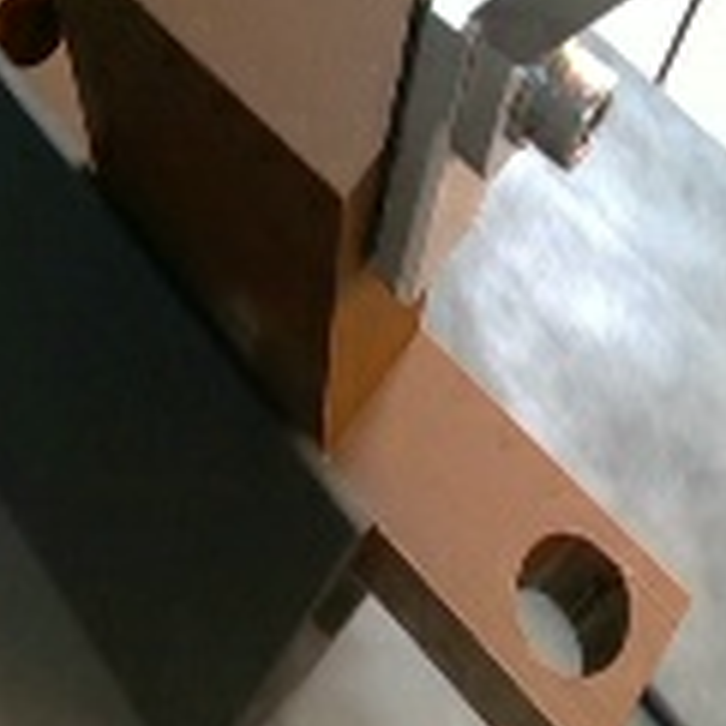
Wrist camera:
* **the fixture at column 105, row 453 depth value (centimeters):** 16.7
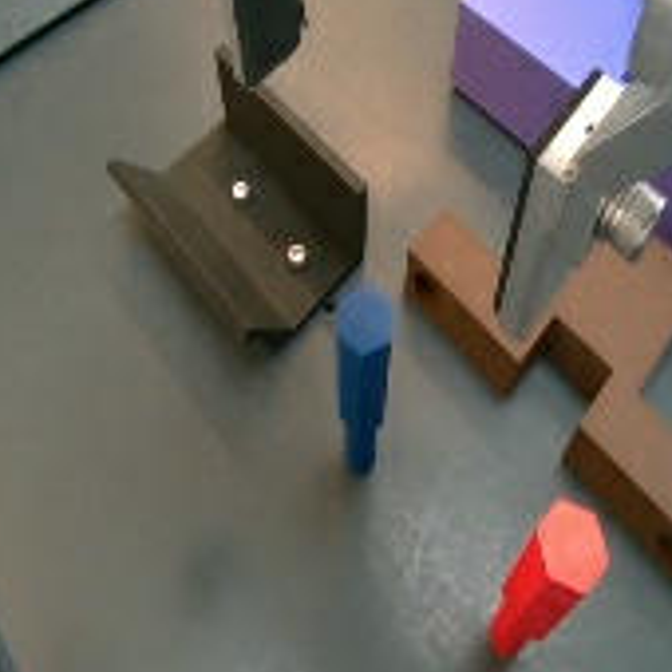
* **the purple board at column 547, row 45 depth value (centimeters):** 34.7
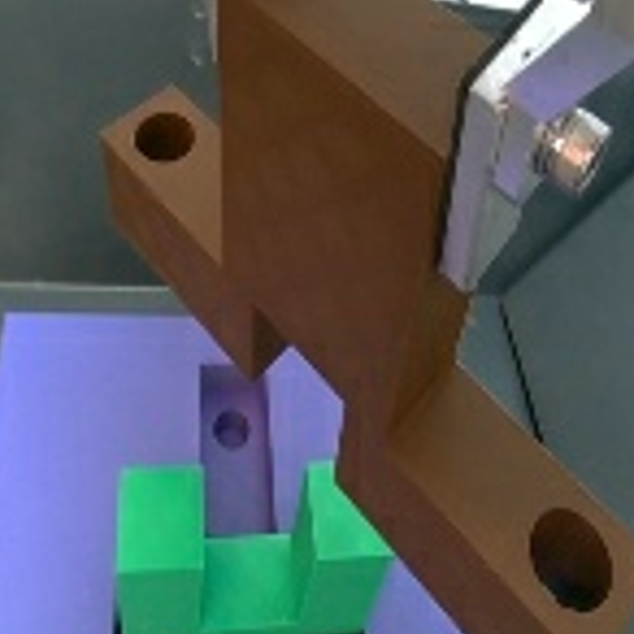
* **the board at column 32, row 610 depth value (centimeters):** 27.4
